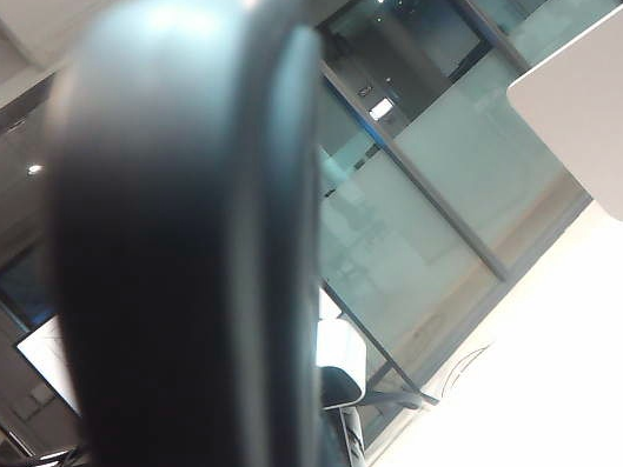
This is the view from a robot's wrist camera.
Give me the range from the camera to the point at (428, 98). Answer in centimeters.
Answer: Somewhere near 291.8 centimeters.
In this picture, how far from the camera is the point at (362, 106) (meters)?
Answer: Around 2.884 meters.
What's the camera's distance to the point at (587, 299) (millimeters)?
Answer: The point at (587, 299) sits about 857 millimeters away.
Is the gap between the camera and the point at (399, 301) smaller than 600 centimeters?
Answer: Yes
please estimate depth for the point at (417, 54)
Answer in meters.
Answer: 2.933 meters, roughly.
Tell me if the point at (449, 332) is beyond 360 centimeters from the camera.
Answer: No
